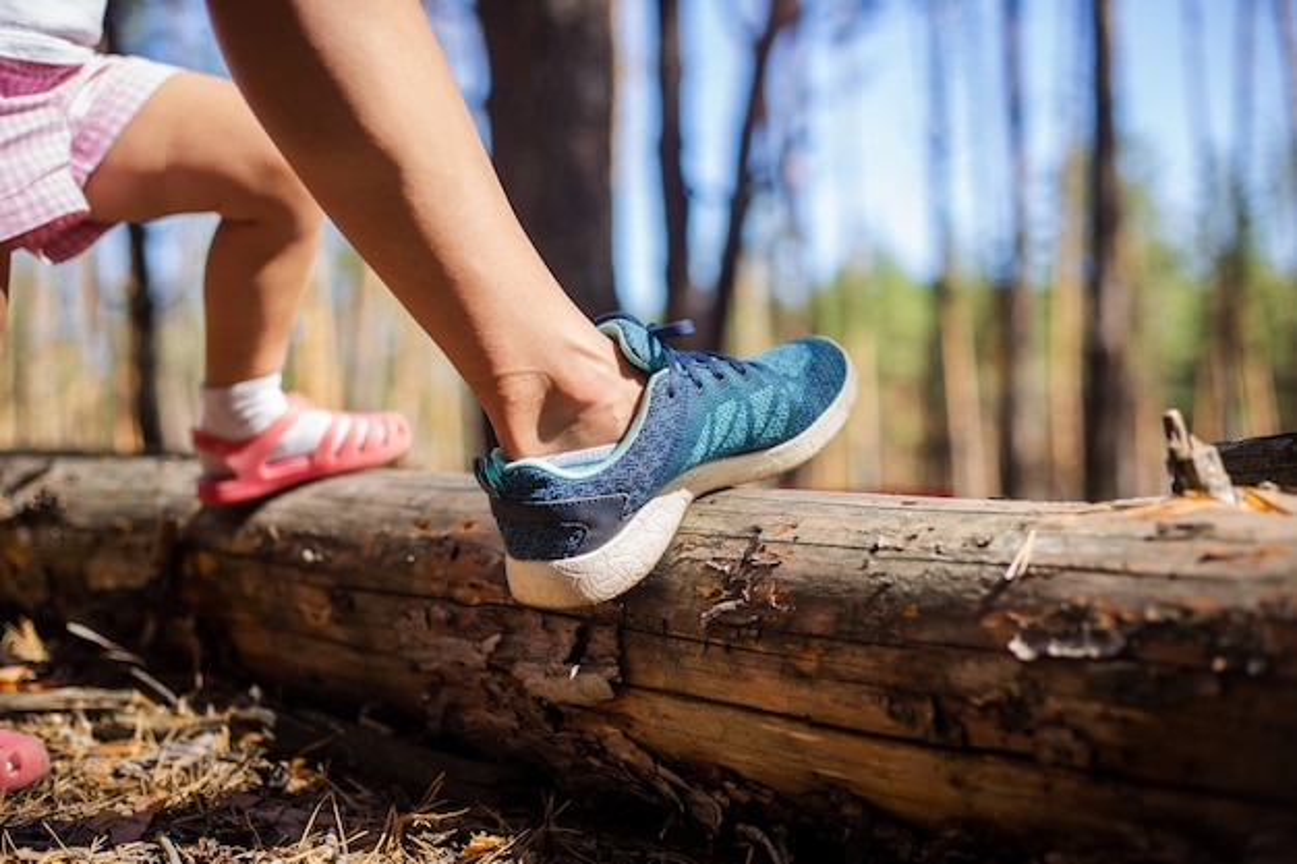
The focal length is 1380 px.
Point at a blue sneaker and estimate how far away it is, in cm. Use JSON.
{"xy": [659, 458], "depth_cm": 80.6}
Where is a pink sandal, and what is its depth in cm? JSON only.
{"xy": [299, 467], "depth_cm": 110.1}
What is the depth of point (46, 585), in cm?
129.9
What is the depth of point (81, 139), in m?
0.93
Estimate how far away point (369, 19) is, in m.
0.72
